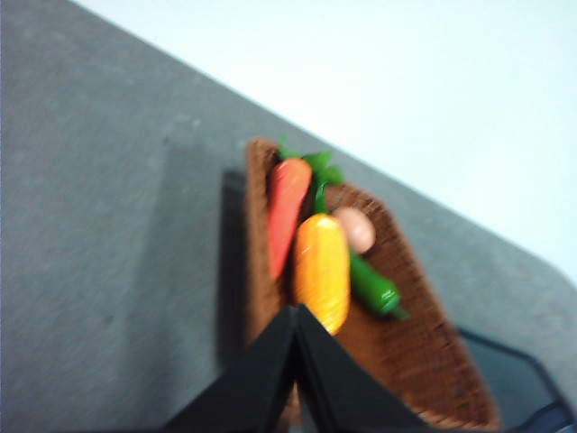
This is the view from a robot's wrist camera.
Is the closest approach of the TCP's axis to the red-orange carrot located at (288, 210) within 0.03 metres?
A) No B) Yes
A
Relative to my fingertips, how far to the side is the yellow-orange corn located at (322, 269)?
A) left 0.021 metres B) right 0.021 metres
B
In this wrist-cam shot, is the green vegetable located at (374, 287) right of the fingers?
A) Yes B) No
A
Along the approach direction, how far must the gripper still advance to reach the red-orange carrot located at (288, 210)?
A) 0.259 metres B) 0.128 metres C) 0.182 metres D) 0.090 metres
A
